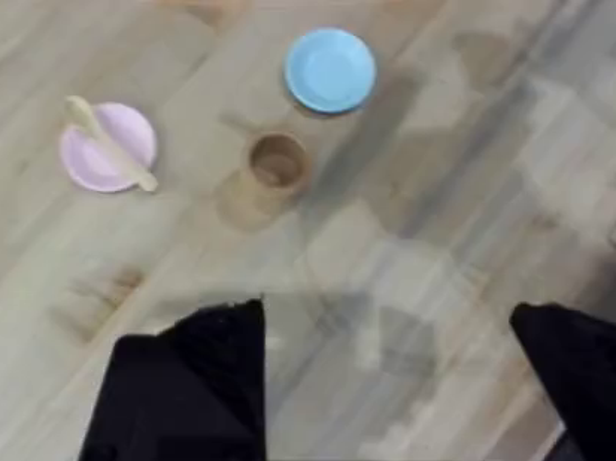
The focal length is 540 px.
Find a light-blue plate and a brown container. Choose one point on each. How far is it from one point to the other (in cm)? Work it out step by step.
Light-blue plate: pixel (330, 70), depth ≈ 48.6 cm
Brown container: pixel (270, 169), depth ≈ 45.5 cm
Offset in the image plane ≈ 10.8 cm
Depth offset = 48.6 − 45.5 = 3.1 cm
Total distance = √(offset in the image plane² + depth offset²) = √(10.8² + 3.1²) = 11.2 cm
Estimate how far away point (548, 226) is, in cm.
47.9
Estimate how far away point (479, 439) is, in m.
0.453
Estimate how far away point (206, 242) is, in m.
0.465
